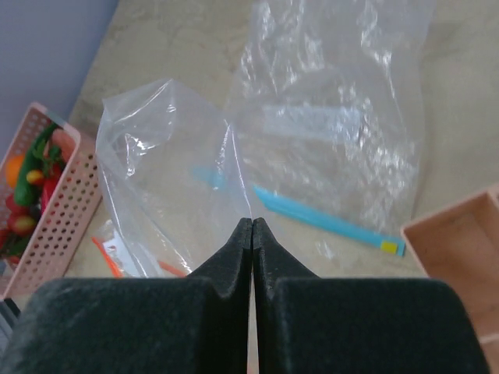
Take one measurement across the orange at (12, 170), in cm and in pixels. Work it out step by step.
Actual size ≈ 5.6 cm
Opposite edges: (8, 184), (17, 155)
Apparent size = √((17 - 8)² + (184 - 155)²) = 30 px
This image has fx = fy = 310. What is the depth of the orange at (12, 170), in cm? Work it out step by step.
Distance from the camera = focal length · actual size / apparent size = 310 · 5.6 / 30 = 57.9 cm
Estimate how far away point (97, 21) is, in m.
0.675
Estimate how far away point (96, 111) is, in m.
0.605
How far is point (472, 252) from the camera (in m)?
0.270
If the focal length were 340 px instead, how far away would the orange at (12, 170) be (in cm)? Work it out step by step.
Distance from the camera = focal length · actual size / apparent size = 340 · 5.6 / 30 = 63.5 cm
